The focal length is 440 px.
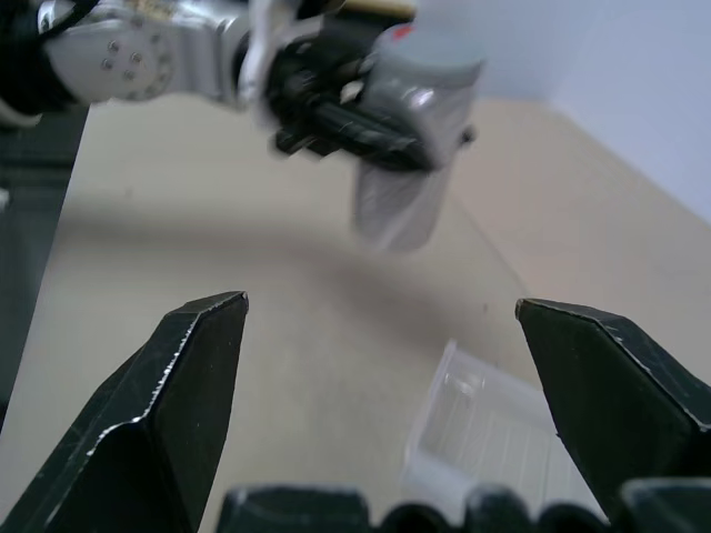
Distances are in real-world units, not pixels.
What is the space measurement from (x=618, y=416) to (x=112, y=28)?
29.6 cm

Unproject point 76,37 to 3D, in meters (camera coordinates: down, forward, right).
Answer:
(-0.131, 0.246, -0.156)

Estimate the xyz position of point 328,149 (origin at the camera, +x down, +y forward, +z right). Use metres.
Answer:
(-0.066, 0.245, -0.012)

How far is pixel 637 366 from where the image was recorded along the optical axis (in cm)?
6.5

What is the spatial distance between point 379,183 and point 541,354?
0.17 m

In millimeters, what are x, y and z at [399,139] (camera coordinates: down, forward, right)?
(-64, 218, 25)

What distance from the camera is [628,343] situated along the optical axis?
0.226 ft

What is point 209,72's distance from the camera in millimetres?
265

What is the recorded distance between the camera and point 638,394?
0.06 meters

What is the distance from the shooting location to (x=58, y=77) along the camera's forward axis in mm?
262

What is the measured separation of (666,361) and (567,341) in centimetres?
1.8

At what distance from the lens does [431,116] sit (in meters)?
0.21

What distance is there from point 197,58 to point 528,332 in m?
0.25

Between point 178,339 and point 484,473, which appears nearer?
point 178,339

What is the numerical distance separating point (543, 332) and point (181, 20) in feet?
0.85

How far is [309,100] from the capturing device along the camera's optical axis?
0.23 metres

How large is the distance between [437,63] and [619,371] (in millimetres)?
179

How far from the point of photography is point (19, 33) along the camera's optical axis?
0.24m

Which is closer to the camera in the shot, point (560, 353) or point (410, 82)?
point (560, 353)

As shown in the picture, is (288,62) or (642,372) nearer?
(642,372)

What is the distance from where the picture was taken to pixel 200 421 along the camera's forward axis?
0.233 feet
